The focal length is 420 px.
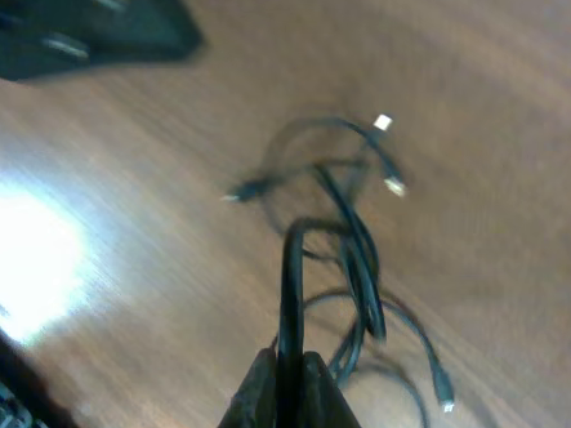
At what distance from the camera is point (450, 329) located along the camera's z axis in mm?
413

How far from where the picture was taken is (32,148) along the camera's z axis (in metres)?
0.527

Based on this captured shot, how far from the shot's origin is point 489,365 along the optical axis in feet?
1.320

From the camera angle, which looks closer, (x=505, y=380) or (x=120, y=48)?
(x=120, y=48)

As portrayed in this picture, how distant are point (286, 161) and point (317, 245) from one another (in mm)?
99

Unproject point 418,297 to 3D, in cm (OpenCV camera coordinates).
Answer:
(13.5, 8.5, 42.3)

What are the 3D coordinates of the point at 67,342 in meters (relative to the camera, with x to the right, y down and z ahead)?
(-0.253, 0.149, 0.486)

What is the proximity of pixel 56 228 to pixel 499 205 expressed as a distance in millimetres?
503

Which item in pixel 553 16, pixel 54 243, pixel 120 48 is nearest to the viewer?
pixel 120 48

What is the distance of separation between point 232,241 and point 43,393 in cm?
28.5

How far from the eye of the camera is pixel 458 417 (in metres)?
0.401

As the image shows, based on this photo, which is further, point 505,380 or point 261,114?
point 261,114

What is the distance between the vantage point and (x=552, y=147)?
41.8 centimetres

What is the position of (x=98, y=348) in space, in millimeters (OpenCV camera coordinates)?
(-213, 154, 478)

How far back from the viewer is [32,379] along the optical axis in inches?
19.21

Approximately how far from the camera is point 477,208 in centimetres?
42.4

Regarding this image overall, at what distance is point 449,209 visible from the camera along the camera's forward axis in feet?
1.405

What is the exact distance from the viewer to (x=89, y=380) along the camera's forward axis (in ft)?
1.559

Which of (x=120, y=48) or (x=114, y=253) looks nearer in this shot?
(x=120, y=48)

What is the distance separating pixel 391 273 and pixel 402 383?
109mm

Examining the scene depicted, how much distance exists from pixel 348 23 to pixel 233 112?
0.165 meters

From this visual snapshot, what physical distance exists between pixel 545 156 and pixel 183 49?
0.396 meters

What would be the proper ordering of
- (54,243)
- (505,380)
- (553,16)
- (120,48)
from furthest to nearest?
(54,243)
(553,16)
(505,380)
(120,48)
